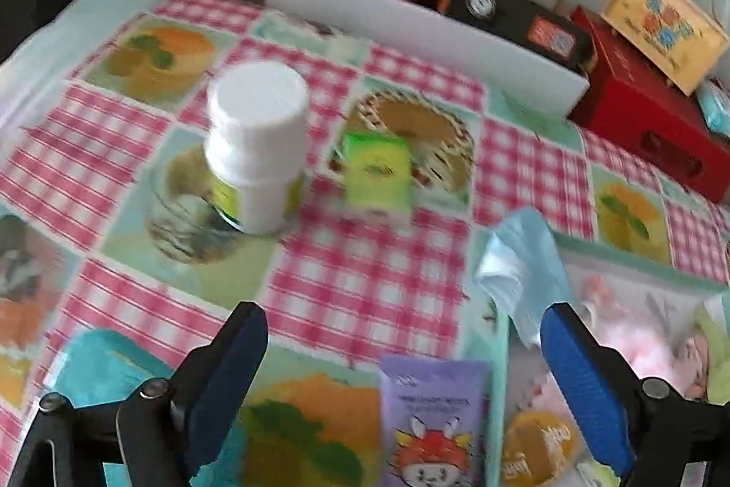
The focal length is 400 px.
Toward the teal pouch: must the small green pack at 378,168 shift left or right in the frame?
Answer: left
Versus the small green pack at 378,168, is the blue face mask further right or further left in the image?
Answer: right
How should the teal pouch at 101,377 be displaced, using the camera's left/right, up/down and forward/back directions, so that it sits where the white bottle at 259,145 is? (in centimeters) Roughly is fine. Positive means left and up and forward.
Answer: (-4, 9, 8)
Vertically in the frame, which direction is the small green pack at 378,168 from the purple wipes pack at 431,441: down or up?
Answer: up
